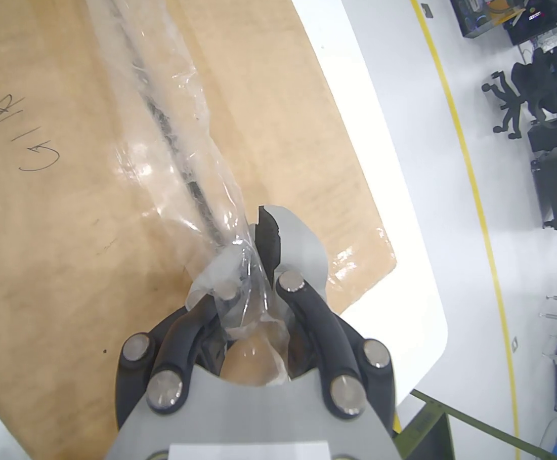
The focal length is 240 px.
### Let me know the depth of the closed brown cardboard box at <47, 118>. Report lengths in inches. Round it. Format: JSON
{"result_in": 4}

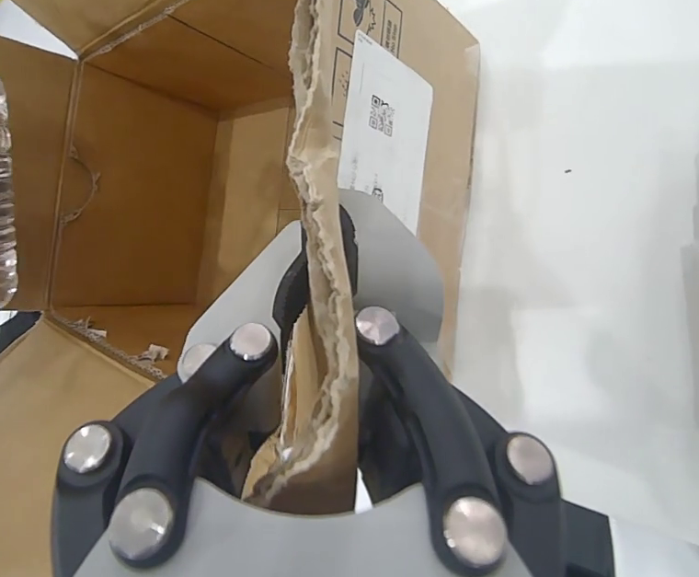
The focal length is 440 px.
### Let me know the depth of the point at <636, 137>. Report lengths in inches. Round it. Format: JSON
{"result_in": 10}

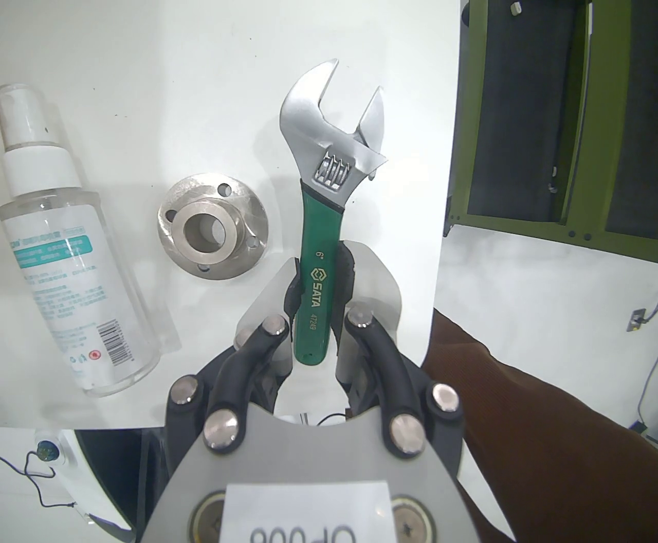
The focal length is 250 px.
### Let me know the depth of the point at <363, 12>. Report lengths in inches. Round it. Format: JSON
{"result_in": 5}

